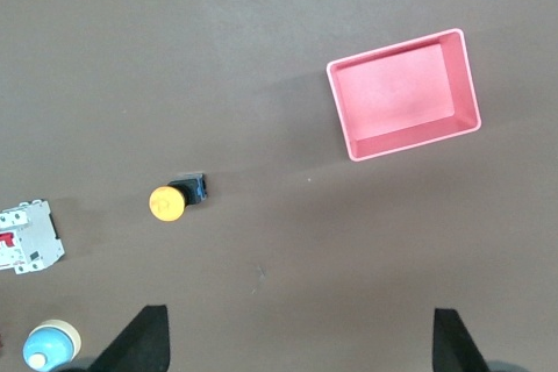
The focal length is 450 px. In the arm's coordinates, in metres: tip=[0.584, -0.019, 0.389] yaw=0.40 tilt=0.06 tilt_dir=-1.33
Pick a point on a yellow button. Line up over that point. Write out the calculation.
Yellow button: pixel (165, 200)
Spot straight below the gripper: (326, 150)
Error right in the image ≈ -0.167 m
Error up in the image ≈ -0.036 m
Image right, in the arm's axes = (cos(yaw), sin(yaw)) = (cos(0.40), sin(0.40)) = (0.921, 0.389)
Image up, in the arm's axes = (-sin(yaw), cos(yaw)) = (-0.389, 0.921)
Move = error right × image right + error up × image up = -0.167 × (0.921, 0.389) + (-0.036) × (-0.389, 0.921) = (-0.140, -0.098) m
Goal = tip + move = (0.584, -0.019) + (-0.140, -0.098) = (0.444, -0.117) m
Distance to move = √((-0.140)² + (-0.098)²) = 0.171 m
Already lined up (within 0.02 m)? 0.171 ≥ 0.02, so no
